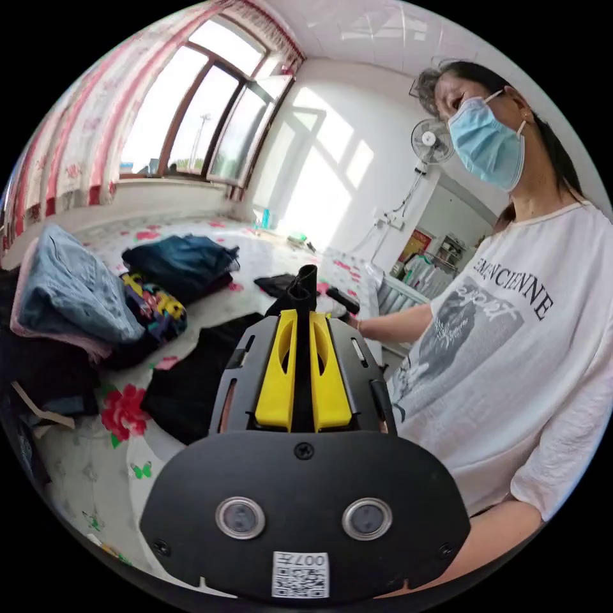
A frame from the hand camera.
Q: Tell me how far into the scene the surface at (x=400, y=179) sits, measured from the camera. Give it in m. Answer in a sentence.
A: From where the picture was taken, the surface at (x=400, y=179) is about 1.43 m away.
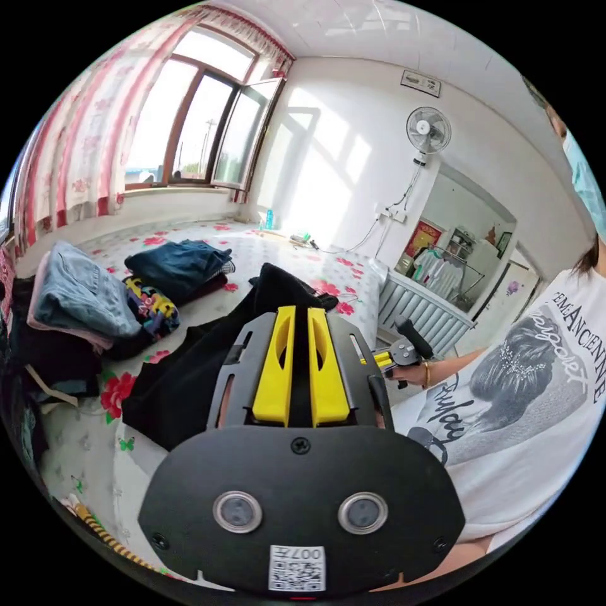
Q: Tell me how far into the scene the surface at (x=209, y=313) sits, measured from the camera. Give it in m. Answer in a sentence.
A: From where the picture was taken, the surface at (x=209, y=313) is about 0.65 m away.
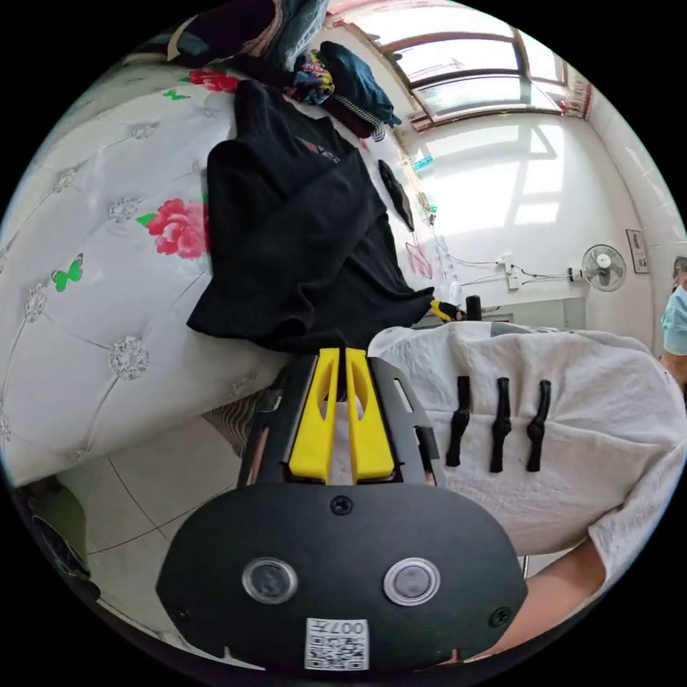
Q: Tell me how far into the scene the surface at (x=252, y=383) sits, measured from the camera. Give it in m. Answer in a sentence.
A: From where the picture was taken, the surface at (x=252, y=383) is about 0.21 m away.
